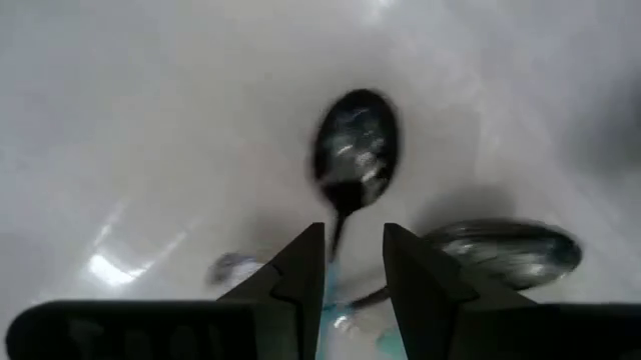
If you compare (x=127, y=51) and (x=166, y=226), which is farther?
(x=166, y=226)

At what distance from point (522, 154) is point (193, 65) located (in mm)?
135

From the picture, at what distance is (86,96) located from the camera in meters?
0.14

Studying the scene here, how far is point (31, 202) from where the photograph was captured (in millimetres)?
152

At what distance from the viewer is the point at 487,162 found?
13.0 cm

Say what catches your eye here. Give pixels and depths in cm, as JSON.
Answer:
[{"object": "dark-bowled teal-handled spoon", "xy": [353, 150], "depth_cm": 12.0}]

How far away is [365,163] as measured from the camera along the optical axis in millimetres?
120

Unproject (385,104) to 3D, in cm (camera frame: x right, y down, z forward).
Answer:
(2.4, -3.0, 12.4)

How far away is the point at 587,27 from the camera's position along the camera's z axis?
114 millimetres

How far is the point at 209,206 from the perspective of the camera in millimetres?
146

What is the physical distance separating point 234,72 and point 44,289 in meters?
0.15

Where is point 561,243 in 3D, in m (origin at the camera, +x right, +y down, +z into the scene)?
(0.090, 0.023, 0.121)

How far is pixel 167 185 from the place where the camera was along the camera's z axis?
0.474 feet

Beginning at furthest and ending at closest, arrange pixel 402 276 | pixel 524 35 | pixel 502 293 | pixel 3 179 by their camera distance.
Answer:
pixel 3 179 → pixel 524 35 → pixel 402 276 → pixel 502 293

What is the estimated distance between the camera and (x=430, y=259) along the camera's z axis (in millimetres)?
78

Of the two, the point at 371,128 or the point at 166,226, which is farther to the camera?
the point at 166,226

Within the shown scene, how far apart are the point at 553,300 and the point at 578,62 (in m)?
0.10

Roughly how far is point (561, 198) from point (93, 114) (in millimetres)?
198
